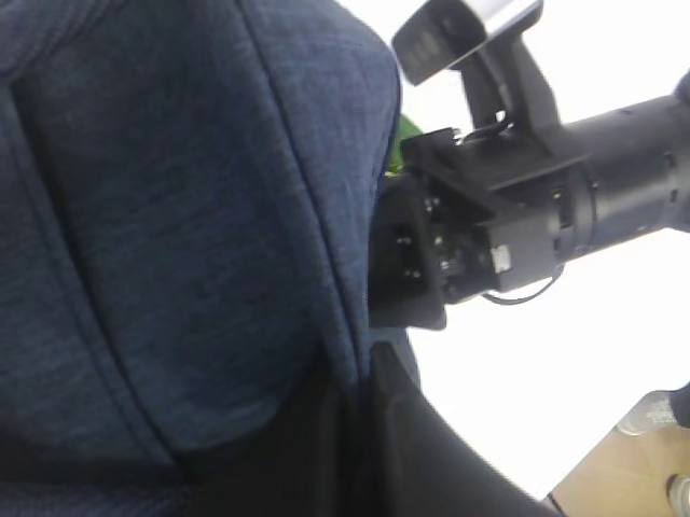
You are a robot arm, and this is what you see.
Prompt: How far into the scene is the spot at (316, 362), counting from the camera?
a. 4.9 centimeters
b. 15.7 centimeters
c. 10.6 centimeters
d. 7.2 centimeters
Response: c

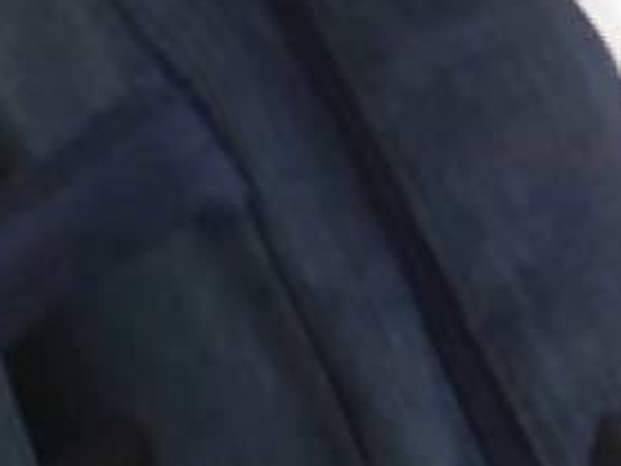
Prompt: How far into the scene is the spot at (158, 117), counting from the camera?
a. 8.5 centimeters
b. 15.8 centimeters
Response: b

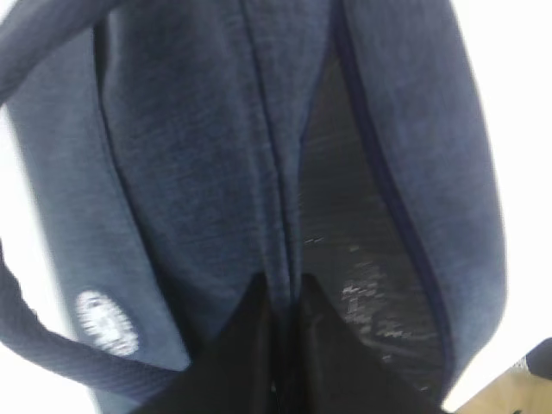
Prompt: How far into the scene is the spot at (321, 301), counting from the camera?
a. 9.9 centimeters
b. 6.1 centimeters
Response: a

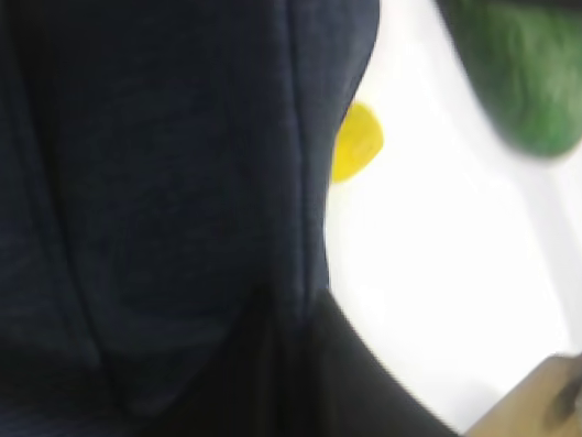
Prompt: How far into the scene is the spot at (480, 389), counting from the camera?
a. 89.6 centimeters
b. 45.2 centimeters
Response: b

